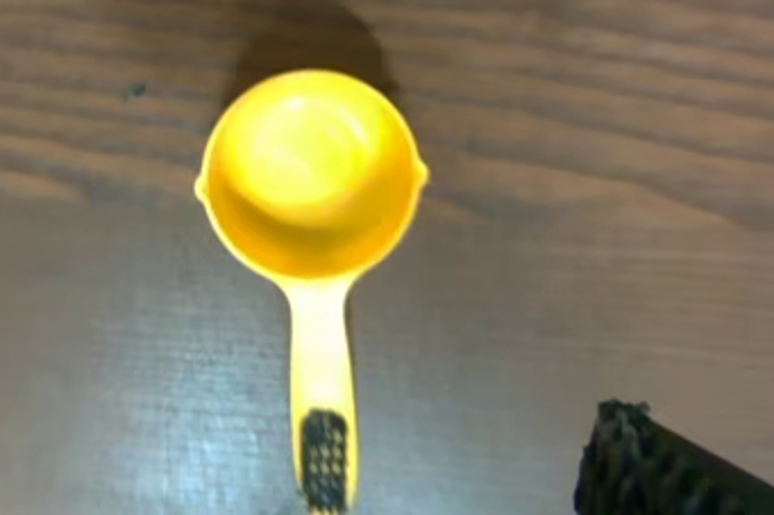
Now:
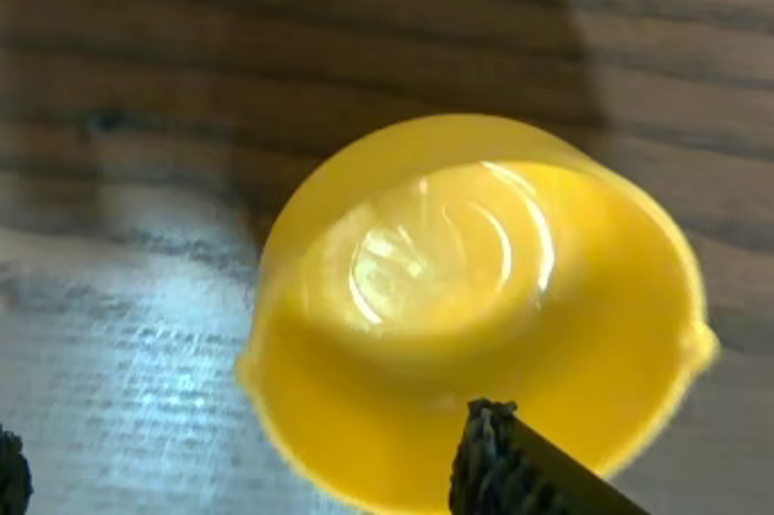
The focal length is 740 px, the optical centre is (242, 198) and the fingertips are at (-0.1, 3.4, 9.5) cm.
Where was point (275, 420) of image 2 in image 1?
[218, 220]
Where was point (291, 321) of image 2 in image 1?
[229, 188]
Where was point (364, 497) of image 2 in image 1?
[267, 269]
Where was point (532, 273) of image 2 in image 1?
[357, 168]
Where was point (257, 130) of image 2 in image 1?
[217, 94]
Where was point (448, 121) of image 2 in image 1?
[303, 74]
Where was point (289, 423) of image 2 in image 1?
[228, 227]
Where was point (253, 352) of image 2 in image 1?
[207, 182]
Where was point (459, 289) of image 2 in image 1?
[321, 179]
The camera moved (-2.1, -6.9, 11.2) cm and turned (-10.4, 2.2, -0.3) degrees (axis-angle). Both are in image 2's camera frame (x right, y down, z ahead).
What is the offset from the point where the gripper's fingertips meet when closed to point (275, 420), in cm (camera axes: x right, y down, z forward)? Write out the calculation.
Same point in image 1: (218, 220)
Lens distortion: small
With the camera's turn undone = (218, 220) rotated by (10.4, -2.2, 0.3) degrees = (189, 84)
Shift in y = 84 - 420 = -336 px
Pixels from centre = 84 - 198 = -114 px
Depth = (focal length * move down - pixels from centre * move ahead) / shift = (740 * (-6.9) - (-114) * 11.2) / (-336) = (-5106 - (-1276.8)) / (-336) = -3829.2 / (-336) = 11.4 cm
Right of the camera = (x - centre x) * depth / focal length = (275 - 242) * 11.4 / 740 = 0.5 cm
Down from the camera = (y - centre y) * depth / focal length = (420 - 198) * 11.4 / 740 = 3.4 cm
From the fingertips = (right, down, depth) - fingertips = (0.5, 3.4, 11.4) - (-0.1, 3.4, 9.5) = (0.6, 0.0, 1.9) cm
Between the fingers? no
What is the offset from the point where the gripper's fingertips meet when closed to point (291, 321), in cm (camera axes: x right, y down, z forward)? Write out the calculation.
Same point in image 1: (229, 188)
Lens distortion: small
With the camera's turn undone = (229, 188) rotated by (10.4, -2.2, 0.3) degrees = (200, 52)
Shift in y = 52 - 321 = -269 px
Pixels from centre = 52 - 198 = -146 px
Depth = (focal length * move down - pixels from centre * move ahead) / shift = (740 * (-6.9) - (-146) * 11.2) / (-269) = (-5106 - (-1635.2)) / (-269) = -3470.8 / (-269) = 12.9 cm
Right of the camera = (x - centre x) * depth / focal length = (291 - 242) * 12.9 / 740 = 0.9 cm
Down from the camera = (y - centre y) * depth / focal length = (321 - 198) * 12.9 / 740 = 2.1 cm
From the fingertips = (right, down, depth) - fingertips = (0.9, 2.1, 12.9) - (-0.1, 3.4, 9.5) = (1.0, -1.3, 3.4) cm
Between the fingers? no
